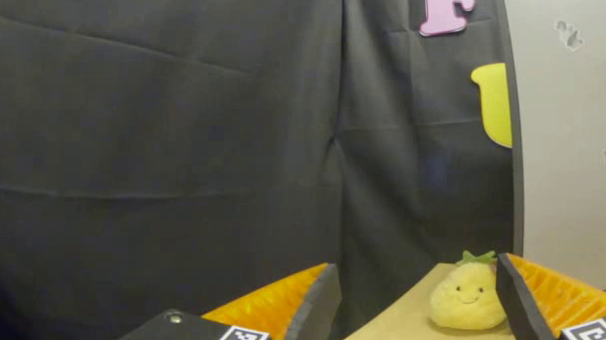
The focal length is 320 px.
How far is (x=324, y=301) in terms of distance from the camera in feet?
0.46

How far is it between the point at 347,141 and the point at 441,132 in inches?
13.96

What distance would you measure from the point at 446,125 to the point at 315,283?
1001 millimetres

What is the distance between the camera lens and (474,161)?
945 millimetres

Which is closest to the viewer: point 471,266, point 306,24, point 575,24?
point 575,24

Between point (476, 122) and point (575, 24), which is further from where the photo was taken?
point (476, 122)

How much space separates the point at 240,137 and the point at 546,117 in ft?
2.61

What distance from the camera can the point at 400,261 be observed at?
1155 millimetres

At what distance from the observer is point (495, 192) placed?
3.000ft

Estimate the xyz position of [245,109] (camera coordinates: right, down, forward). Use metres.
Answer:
(-0.181, -0.195, 0.947)

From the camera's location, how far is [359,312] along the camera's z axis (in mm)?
1294

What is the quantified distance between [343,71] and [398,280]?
97.9 centimetres

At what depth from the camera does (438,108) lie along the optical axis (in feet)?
3.29

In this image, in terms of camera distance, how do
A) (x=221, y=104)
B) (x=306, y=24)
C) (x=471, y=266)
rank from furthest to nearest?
1. (x=306, y=24)
2. (x=221, y=104)
3. (x=471, y=266)

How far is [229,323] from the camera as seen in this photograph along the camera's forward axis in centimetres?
10.7

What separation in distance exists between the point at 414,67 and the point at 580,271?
0.95 meters

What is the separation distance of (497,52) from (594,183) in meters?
0.73

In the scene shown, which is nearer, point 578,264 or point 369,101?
point 578,264

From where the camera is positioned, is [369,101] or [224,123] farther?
[369,101]

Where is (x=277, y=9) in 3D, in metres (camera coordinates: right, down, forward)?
(-0.128, -0.618, 0.993)

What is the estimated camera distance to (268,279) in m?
0.99

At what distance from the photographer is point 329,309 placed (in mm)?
144

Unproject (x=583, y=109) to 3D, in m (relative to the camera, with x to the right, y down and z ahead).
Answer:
(0.424, -0.087, 0.340)
